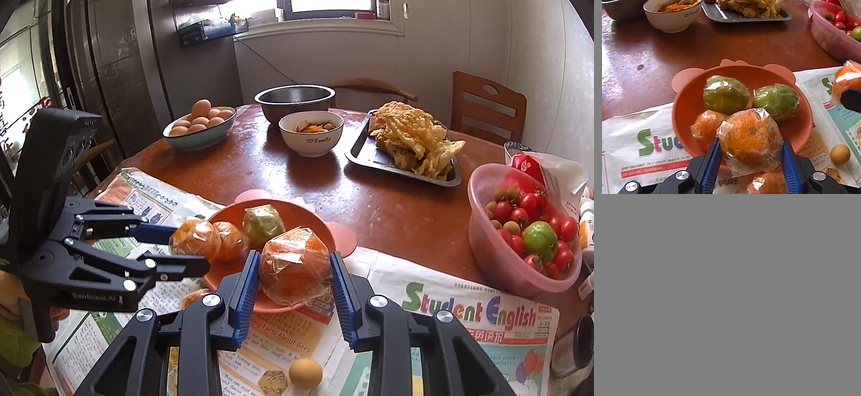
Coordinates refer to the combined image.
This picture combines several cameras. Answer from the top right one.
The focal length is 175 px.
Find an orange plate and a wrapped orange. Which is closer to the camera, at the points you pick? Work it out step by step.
Orange plate: at (687, 102), depth ≈ 18.6 cm
Wrapped orange: at (707, 126), depth ≈ 14.9 cm
Depths: 14.9 < 18.6
Closer to the camera: wrapped orange
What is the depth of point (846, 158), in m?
0.18
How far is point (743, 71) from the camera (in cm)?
22.7
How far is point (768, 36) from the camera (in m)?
0.33
